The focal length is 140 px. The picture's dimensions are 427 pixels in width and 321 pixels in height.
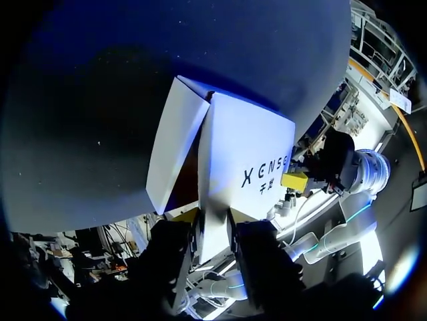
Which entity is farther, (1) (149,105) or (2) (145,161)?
(2) (145,161)

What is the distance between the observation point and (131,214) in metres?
0.195

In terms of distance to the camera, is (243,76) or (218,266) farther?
(218,266)

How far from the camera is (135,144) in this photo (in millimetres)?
110

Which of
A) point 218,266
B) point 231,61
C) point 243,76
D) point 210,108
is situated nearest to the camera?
point 210,108

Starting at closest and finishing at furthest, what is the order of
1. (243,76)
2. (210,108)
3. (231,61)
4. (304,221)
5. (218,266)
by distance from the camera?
1. (210,108)
2. (231,61)
3. (243,76)
4. (304,221)
5. (218,266)

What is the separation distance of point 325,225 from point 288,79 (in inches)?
205.78

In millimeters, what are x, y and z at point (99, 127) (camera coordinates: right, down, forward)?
(-84, -21, 76)

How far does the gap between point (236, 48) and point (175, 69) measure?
5.5 cm

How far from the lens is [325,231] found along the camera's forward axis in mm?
2902

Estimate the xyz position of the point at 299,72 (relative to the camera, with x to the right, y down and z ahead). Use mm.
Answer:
(140, -138, 169)

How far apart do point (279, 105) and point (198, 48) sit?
0.183 meters

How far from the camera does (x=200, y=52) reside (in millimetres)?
81

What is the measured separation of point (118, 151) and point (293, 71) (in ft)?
0.798

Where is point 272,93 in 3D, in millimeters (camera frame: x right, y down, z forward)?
(82, -90, 174)

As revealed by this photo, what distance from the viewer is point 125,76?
0.064m

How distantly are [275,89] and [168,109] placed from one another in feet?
0.504

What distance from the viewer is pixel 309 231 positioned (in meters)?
3.599

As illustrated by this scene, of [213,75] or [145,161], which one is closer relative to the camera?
[213,75]

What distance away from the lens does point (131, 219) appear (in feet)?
2.800

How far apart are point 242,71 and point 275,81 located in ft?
0.227

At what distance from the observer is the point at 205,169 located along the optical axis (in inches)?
3.68

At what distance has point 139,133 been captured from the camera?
10.5 cm
